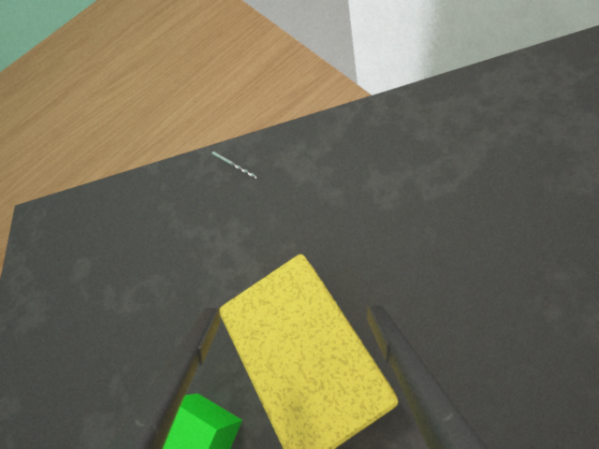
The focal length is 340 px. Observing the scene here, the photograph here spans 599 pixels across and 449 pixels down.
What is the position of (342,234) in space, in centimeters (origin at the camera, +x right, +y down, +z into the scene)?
(3.4, 0.8, 27.2)

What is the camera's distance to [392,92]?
31.1 cm

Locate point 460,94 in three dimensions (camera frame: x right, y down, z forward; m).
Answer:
(0.138, -0.112, 0.294)

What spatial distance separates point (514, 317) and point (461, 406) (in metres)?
0.066

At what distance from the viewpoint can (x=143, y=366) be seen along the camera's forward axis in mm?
269

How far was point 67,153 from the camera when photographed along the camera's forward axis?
38.5cm

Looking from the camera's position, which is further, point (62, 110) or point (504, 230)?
point (62, 110)

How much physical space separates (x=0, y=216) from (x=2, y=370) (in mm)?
169

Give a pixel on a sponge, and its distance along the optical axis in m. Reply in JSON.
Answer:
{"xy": [306, 359], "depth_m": 0.204}

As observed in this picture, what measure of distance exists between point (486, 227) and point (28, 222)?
0.433 meters

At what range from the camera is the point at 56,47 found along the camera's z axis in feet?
1.550

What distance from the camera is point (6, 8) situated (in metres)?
0.443

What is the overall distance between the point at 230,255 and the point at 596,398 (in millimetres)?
257

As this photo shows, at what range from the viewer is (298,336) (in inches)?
8.29

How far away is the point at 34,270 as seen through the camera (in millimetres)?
332

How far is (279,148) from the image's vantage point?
31.8 centimetres

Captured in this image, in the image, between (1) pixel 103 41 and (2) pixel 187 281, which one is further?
(1) pixel 103 41

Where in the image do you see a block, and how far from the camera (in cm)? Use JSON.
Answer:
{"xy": [202, 426], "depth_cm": 20.5}

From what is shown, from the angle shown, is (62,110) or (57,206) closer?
(57,206)
